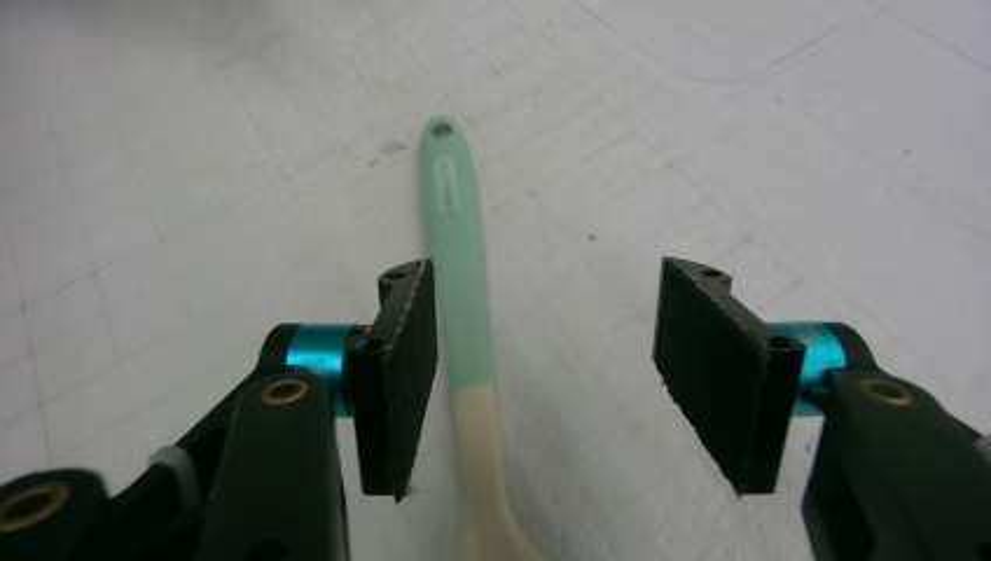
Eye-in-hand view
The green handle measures 0.016 metres across.
